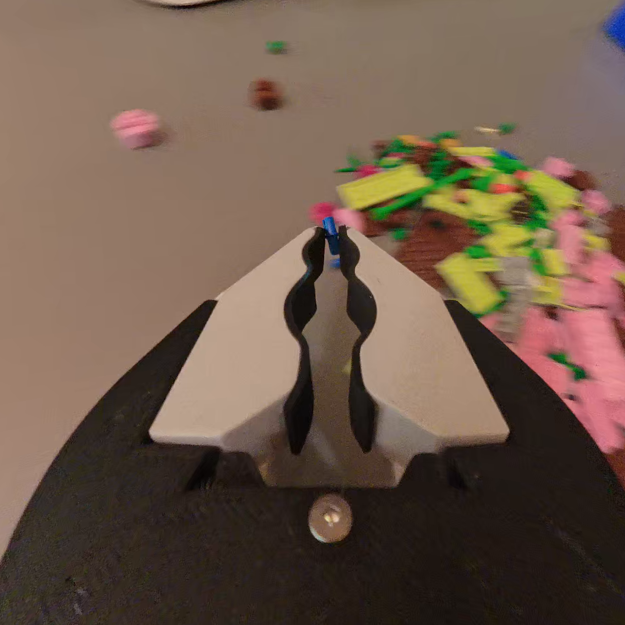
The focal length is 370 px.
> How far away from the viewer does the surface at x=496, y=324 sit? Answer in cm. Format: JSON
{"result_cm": 19}
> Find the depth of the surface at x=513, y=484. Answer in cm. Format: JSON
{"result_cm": 6}
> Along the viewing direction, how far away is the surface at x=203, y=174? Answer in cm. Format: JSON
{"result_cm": 19}
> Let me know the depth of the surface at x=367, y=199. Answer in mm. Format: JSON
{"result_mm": 202}
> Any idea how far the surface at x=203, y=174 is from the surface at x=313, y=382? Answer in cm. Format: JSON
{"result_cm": 12}
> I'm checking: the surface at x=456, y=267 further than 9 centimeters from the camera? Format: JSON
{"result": true}
